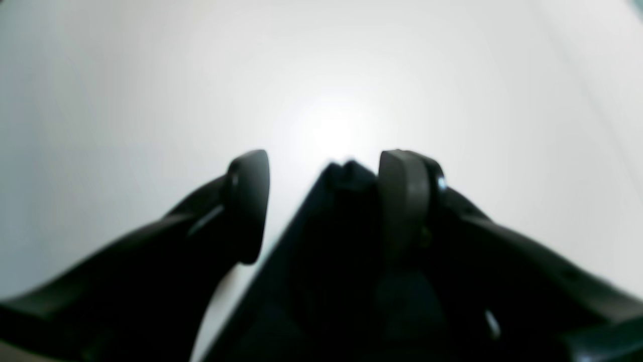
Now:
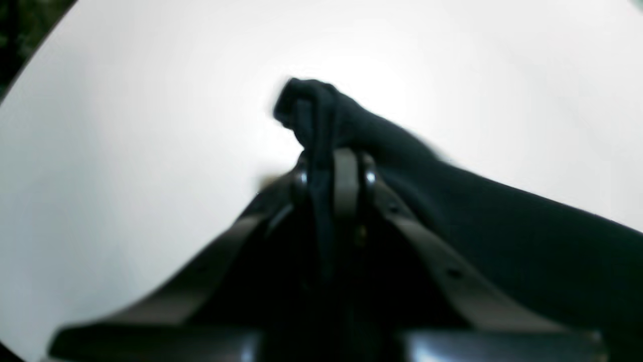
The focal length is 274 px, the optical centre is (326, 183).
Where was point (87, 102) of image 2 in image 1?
[30, 112]
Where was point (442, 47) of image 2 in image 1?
[548, 129]
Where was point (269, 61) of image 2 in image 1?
[330, 101]
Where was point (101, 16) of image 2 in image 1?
out of view
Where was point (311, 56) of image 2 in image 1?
[388, 105]
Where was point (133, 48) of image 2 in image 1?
[128, 33]
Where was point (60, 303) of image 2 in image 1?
out of view
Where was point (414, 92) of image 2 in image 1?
[511, 188]
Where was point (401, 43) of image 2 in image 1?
[501, 112]
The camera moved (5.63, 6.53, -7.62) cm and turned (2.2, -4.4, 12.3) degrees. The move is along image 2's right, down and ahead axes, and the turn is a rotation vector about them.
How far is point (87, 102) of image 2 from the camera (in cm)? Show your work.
Same point in image 1: (30, 112)
Lens distortion: too large to triangulate
Estimated depth ≈ 21.4 cm
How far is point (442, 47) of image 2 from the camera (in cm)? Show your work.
Same point in image 1: (548, 129)
Lens distortion: small
Corrected for the turn = (548, 129) rotated by (-2.2, 4.4, -12.3) degrees = (565, 86)
Shift in x = 565 - 442 = 123 px
Pixels from centre = 565 - 326 = 239 px
Depth = (focal length * move right - pixels from centre * move ahead) / shift = (274 * 5.63 - 239 * (-7.62)) / 123 = (1542.62 - (-1821.18)) / 123 = 3363.8 / 123 = 27.3 cm
